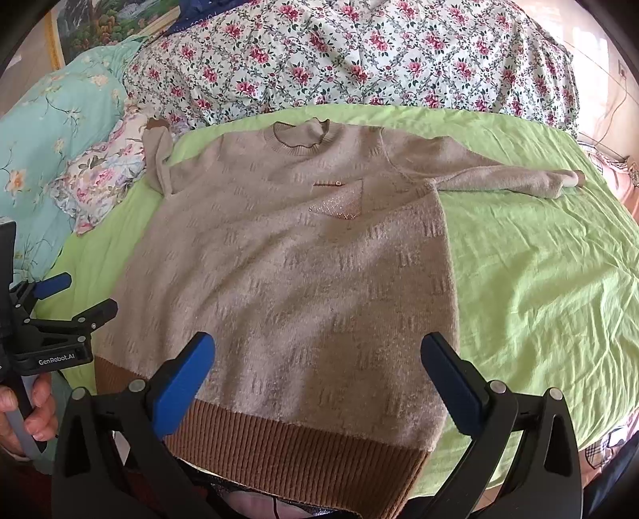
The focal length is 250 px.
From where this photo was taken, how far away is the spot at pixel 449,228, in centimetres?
28.9
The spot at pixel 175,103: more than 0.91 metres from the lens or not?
no
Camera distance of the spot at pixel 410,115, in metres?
0.469
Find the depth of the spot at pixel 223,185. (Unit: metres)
0.449
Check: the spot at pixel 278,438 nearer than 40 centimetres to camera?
yes
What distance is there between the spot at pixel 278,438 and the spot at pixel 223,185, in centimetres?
43.9
